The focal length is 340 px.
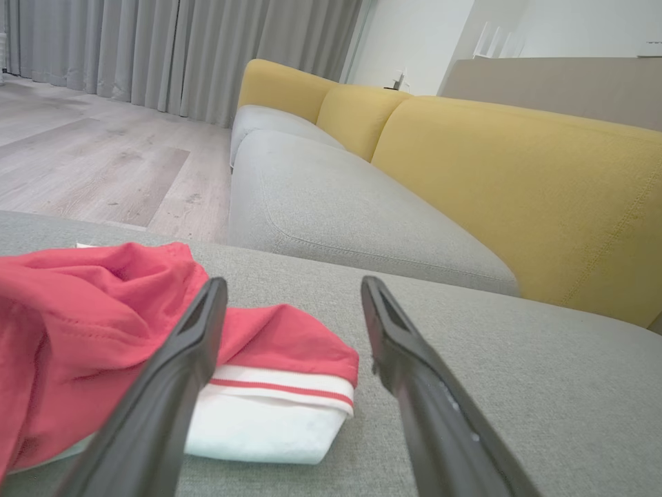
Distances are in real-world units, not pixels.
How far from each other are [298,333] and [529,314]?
0.366 meters

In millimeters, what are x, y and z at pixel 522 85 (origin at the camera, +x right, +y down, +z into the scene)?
(713, -607, 1343)

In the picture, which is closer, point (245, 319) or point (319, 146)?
point (245, 319)

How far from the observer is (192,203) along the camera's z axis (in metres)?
1.390

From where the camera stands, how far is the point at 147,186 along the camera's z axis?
1394mm

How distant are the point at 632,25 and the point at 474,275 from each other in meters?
1.306

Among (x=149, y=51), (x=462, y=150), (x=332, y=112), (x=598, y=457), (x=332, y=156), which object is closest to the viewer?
(x=598, y=457)

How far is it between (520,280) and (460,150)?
18.55 inches

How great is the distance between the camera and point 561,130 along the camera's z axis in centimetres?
81.8

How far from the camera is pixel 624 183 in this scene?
2.160 ft

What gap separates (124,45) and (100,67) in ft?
0.968

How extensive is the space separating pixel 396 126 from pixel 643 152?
966 mm

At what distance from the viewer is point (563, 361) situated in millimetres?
344

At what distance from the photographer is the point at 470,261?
0.703 meters

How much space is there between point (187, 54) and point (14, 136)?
80.14 inches

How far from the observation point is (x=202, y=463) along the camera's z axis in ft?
0.467

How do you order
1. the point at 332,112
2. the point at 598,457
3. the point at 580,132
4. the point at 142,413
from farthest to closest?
the point at 332,112 → the point at 580,132 → the point at 598,457 → the point at 142,413

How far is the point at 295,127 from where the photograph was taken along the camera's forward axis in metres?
1.806

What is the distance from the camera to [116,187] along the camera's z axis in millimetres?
1291

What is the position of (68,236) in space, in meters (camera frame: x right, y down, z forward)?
(-0.243, -0.012, 0.285)

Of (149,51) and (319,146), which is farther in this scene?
(149,51)

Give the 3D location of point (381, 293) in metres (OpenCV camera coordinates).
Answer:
(0.015, 0.013, 0.101)

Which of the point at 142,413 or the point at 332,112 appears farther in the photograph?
the point at 332,112
